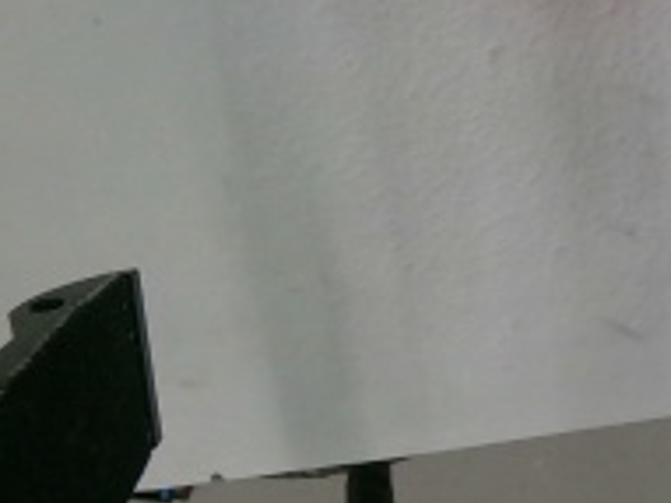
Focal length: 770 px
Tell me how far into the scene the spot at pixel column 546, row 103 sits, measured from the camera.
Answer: I'd say 15.1 centimeters.
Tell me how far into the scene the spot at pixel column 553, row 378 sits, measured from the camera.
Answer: I'd say 16.6 centimeters.
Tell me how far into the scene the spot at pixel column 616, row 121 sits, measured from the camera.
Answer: I'd say 15.1 centimeters.
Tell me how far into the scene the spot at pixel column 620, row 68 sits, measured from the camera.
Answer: I'd say 14.8 centimeters.
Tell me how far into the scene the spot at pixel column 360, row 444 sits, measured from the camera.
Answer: I'd say 17.3 centimeters.
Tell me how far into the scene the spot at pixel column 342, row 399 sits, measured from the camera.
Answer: I'd say 17.0 centimeters.
